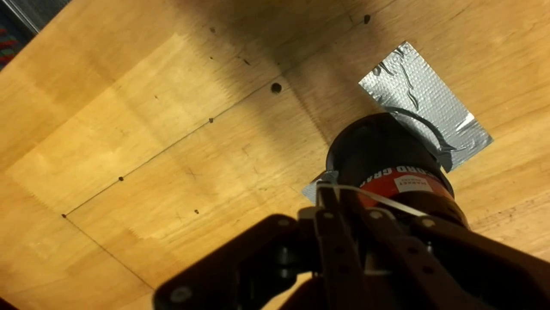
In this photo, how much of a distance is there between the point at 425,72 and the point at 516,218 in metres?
0.20

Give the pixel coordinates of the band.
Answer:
[377,195]

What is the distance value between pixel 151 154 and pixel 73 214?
0.14m

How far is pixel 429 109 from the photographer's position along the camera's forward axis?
272 millimetres

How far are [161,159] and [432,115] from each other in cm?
26.3

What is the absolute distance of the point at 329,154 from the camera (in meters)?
0.30

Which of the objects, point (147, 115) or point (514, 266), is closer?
point (514, 266)

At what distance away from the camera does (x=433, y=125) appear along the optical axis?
0.28m

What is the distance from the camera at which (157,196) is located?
35.3 cm

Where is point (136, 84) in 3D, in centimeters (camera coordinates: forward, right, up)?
(28.6, -12.6, 6.6)

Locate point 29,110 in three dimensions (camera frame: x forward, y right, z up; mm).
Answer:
(310, -243, 46)

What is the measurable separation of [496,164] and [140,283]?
1.478ft

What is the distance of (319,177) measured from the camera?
32.1 cm

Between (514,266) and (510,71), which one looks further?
(510,71)

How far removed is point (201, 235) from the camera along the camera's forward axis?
1.244 ft

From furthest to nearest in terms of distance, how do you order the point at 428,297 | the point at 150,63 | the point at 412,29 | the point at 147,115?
the point at 147,115
the point at 150,63
the point at 412,29
the point at 428,297

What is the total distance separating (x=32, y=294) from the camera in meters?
0.47

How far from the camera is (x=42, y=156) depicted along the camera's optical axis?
33.8cm
